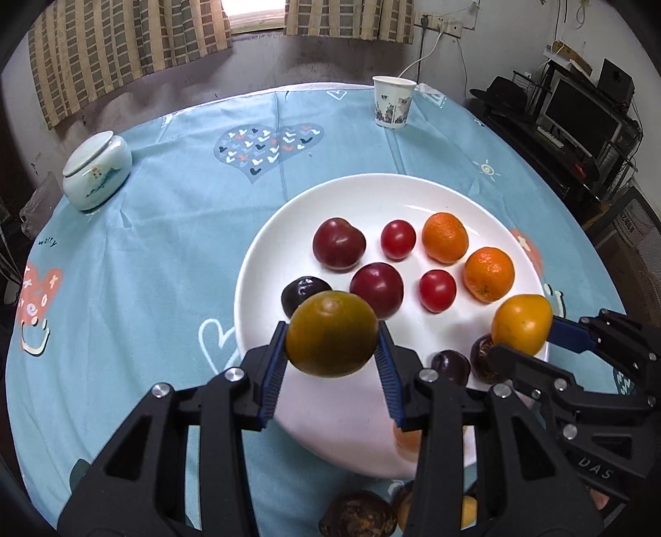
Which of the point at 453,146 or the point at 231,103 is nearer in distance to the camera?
the point at 453,146

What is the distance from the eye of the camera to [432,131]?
1.217 ft

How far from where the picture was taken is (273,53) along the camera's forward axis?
2.261ft

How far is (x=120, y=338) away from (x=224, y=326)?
0.111m

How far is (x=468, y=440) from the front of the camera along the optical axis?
0.396ft

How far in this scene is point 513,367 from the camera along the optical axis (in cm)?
9.5

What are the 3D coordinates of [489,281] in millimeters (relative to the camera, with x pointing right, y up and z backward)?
(123, -15, -169)

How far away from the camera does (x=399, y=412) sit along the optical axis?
0.068m

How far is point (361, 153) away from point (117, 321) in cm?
34.6

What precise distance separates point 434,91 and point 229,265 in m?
0.613

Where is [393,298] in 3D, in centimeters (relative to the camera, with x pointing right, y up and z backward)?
(4.2, -2.4, -16.5)

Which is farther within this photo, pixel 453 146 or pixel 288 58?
pixel 288 58

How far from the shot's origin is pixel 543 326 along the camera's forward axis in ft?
0.325

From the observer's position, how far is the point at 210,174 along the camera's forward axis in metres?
0.290

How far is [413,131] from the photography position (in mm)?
364

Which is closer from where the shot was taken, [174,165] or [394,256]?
[394,256]

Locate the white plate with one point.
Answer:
(372, 194)

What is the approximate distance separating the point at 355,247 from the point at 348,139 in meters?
0.228
